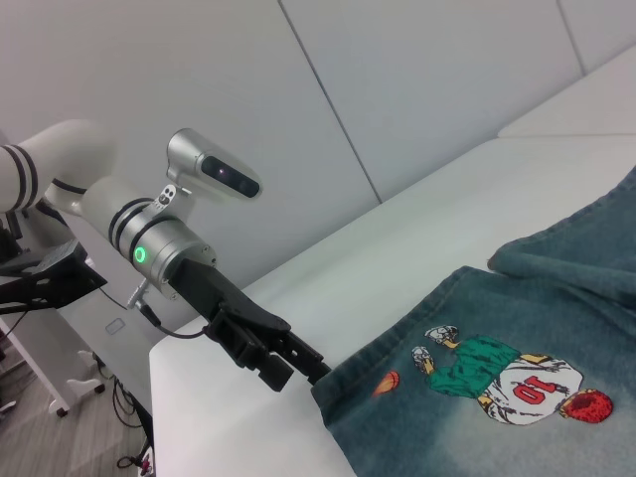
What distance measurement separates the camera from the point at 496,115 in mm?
936

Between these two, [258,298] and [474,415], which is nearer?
[474,415]

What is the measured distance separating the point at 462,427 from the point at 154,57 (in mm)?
618

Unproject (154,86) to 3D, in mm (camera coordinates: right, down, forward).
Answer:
(-222, -200, 793)

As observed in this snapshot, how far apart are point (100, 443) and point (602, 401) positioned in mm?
2590

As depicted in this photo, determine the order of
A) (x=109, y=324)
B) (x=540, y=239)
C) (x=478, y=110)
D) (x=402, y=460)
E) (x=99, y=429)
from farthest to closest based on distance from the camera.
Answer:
(x=99, y=429) → (x=109, y=324) → (x=478, y=110) → (x=540, y=239) → (x=402, y=460)

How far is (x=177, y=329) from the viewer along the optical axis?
888mm

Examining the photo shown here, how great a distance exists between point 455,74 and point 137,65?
1.487 ft

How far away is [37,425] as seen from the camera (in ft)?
10.379

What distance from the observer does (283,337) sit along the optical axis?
0.505 metres

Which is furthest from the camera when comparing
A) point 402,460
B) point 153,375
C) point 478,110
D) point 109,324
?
point 109,324

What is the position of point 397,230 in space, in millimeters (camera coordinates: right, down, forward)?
(93, -13, 771)

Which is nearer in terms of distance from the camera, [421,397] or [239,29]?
[421,397]

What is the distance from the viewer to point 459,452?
1.187 ft

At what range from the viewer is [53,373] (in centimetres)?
313.1

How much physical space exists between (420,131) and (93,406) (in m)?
2.634

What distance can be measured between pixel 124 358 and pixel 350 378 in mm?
1443

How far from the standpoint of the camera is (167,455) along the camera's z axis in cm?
55.0

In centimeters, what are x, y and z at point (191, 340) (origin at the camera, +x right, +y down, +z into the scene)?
(-17.6, 13.3, 79.9)

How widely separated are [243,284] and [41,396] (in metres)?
3.237

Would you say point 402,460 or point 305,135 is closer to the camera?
point 402,460

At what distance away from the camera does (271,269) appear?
35.66 inches

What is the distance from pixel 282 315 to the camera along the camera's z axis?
70.7 cm
